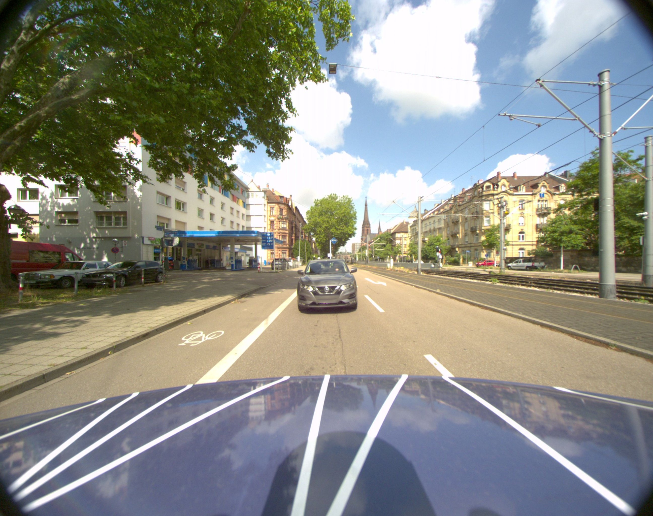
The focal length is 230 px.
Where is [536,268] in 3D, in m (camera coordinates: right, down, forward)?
(26.21, 0.98, 28.84)

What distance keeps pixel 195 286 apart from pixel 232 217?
3680 centimetres

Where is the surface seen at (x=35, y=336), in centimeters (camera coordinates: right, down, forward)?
(-621, 161, 488)

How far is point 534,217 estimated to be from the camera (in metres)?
51.4

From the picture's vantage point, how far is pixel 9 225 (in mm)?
8439

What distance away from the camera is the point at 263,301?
964 centimetres

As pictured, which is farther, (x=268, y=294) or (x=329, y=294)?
(x=268, y=294)

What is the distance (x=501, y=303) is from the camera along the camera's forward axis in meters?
7.47

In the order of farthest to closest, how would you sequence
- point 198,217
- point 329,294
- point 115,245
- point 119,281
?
point 198,217
point 115,245
point 119,281
point 329,294

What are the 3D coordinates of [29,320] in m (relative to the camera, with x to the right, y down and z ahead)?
(-7.70, 1.55, 5.91)

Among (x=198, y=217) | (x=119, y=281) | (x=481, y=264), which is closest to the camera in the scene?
(x=119, y=281)

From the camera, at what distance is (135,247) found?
24.1m

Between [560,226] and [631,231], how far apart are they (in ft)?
16.0

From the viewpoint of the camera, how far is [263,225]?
55310 mm

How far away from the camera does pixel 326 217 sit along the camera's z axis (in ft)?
218

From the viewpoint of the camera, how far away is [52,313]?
677 cm

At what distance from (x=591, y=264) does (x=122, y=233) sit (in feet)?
169

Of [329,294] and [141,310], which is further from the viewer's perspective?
[141,310]

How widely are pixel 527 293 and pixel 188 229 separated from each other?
36178 millimetres

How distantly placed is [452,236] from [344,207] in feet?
105

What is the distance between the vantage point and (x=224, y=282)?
52.6 ft

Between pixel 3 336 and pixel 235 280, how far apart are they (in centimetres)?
1220

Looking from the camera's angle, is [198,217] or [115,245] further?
[198,217]
